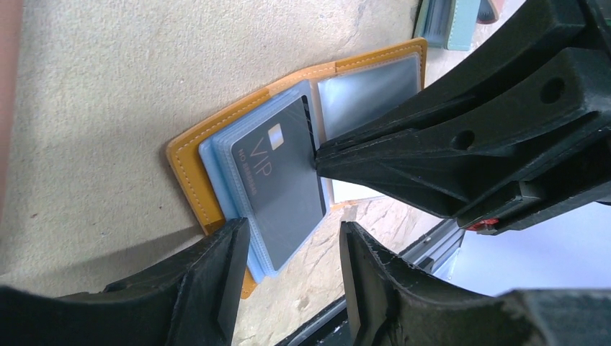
Guess how far pixel (292, 312) is from the lens. In cm, please.
23.9 cm
Would you say pixel (182, 52) is behind pixel (281, 145), depth-wise, from the camera's view? Return a boolean.
false
By what amount is pixel (287, 315) deeper than pixel (282, 248) (cm)?
5.6 cm
Depth reading at pixel (452, 38) (cm)?
23.4 cm
If I'm looking through this camera, how far away is pixel (376, 196) (cm)?
23.1 cm
Any idea how far pixel (182, 52) is from pixel (281, 145) (cm)?
5.9 cm
